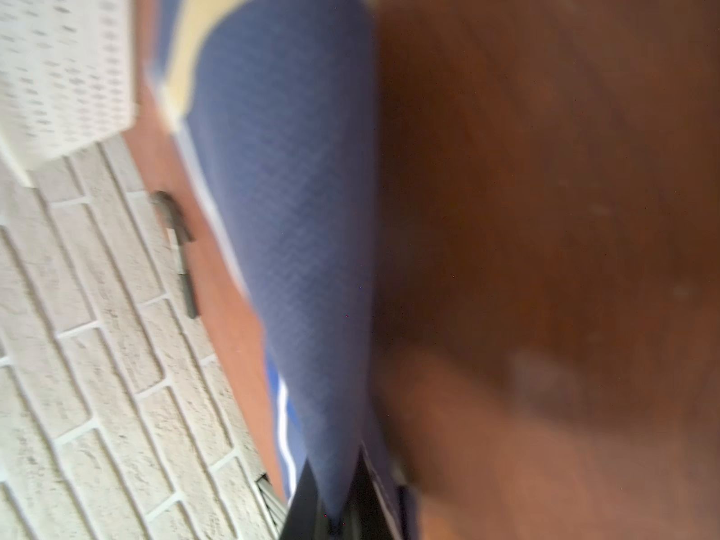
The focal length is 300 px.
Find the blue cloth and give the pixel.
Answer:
[293,211]

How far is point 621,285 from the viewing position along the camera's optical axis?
7.1cm

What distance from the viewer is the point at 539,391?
9.4 centimetres

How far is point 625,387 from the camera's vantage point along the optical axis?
0.078 meters

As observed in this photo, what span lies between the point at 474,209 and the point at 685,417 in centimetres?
6.3

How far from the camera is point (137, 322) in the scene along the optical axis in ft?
1.414

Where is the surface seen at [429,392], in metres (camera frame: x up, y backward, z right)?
(-0.049, -0.130, 0.029)

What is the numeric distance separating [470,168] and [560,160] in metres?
0.021

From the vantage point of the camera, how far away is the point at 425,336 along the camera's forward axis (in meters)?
0.121

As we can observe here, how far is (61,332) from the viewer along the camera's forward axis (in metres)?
0.375

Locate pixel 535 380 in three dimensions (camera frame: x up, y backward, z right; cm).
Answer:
(-3.1, -9.4, 5.2)

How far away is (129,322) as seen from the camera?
42.5 cm

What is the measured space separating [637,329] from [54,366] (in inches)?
21.88

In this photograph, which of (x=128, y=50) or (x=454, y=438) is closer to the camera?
(x=454, y=438)

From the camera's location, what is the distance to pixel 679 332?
0.067 m

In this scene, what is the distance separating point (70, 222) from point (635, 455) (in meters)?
0.581

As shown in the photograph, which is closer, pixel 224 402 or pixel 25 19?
pixel 25 19

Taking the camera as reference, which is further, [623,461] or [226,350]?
[226,350]
